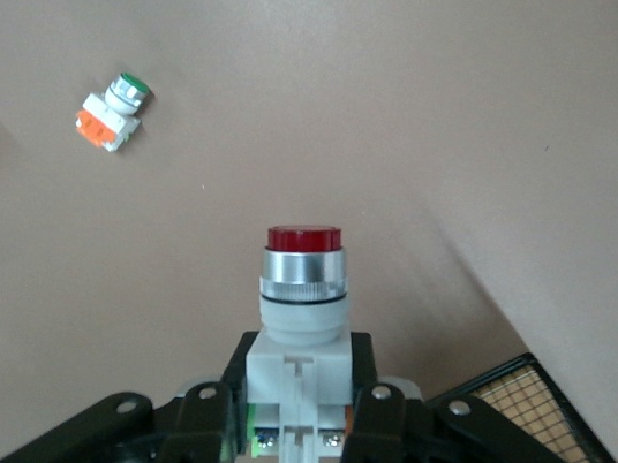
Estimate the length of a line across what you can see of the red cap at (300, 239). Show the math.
Physical span ~ 2.2 cm
Endpoints: (269, 239), (340, 239)
Span in pixels = 340 - 269 = 71 px
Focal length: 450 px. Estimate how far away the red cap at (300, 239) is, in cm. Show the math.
Distance from the camera = focal length * physical span / span in pixels = 450 * 2.2 / 71 = 13.9 cm
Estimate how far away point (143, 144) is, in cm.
40.5
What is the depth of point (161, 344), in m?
0.45
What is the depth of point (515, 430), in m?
0.10
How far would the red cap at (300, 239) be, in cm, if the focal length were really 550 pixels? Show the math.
Distance from the camera = focal length * physical span / span in pixels = 550 * 2.2 / 71 = 17.0 cm
